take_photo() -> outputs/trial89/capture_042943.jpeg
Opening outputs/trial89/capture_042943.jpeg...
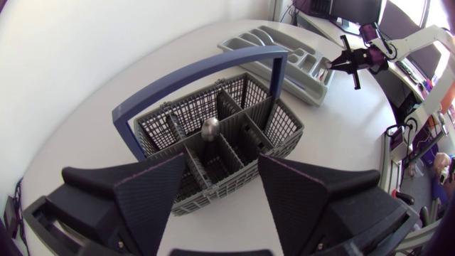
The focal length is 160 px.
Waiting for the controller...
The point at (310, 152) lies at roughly 310 millimetres from the camera.
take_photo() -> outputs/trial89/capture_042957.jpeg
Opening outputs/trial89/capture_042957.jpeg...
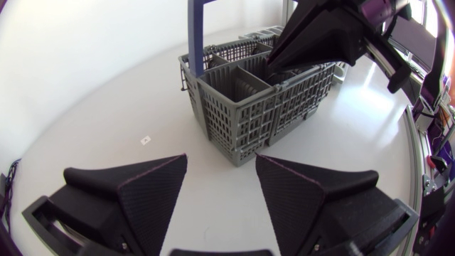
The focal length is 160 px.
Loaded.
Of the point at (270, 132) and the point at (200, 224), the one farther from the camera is the point at (270, 132).
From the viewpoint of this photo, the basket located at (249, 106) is 151 millimetres away.
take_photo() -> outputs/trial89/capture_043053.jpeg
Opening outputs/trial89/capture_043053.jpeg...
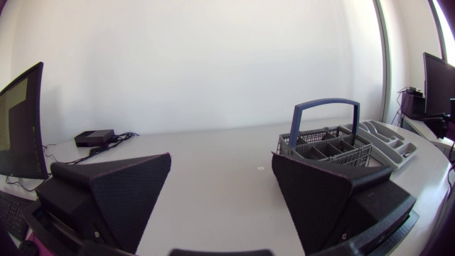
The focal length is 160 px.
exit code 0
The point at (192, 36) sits 703 millimetres from the camera.
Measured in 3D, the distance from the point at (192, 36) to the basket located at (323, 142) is 698 millimetres.
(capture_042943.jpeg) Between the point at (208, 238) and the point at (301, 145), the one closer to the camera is the point at (208, 238).
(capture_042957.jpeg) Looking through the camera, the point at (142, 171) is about 60 millimetres away.
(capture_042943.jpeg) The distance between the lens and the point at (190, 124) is 282 millimetres.
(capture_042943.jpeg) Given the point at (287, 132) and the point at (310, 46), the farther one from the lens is the point at (310, 46).
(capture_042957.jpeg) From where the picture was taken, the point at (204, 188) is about 202 millimetres away.
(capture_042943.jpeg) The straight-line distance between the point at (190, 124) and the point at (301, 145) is 244 millimetres.
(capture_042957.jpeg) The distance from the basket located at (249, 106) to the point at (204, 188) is 127 millimetres.
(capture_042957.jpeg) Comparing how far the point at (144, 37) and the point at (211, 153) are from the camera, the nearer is the point at (211, 153).
